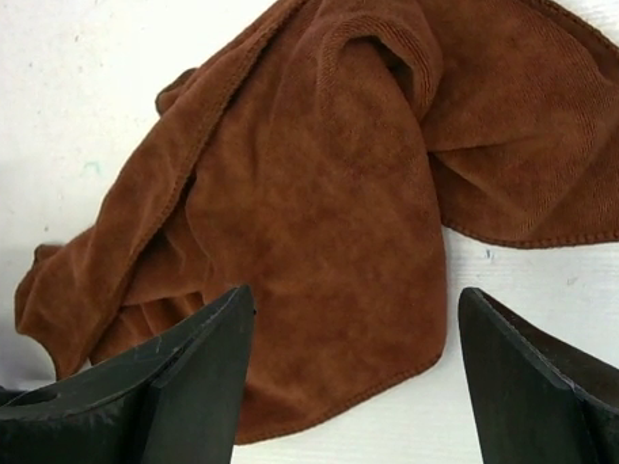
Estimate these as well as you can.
**Question:** What's the z-distance of point x=444, y=18 from the camera?
[A] 0.142m
[B] 0.049m
[C] 0.242m
[D] 0.083m
**Answer:** C

**Question:** which one closer to camera, point x=212, y=189 or point x=602, y=155?
[A] point x=602, y=155
[B] point x=212, y=189
**Answer:** A

**Question:** Is point x=249, y=394 set back farther from the camera than point x=493, y=269?
[A] Yes
[B] No
**Answer:** A

**Question:** Looking at this photo, what's the depth of point x=576, y=258?
[A] 0.253m
[B] 0.808m
[C] 0.452m
[D] 0.142m
**Answer:** A

**Question:** How far from the camera would you say point x=555, y=274 is?
[A] 0.991m
[B] 0.258m
[C] 0.506m
[D] 0.132m
**Answer:** B

**Question:** Quick check: how far is point x=444, y=18 from point x=249, y=394?
[A] 0.461m
[B] 0.913m
[C] 0.233m
[D] 1.807m
**Answer:** C

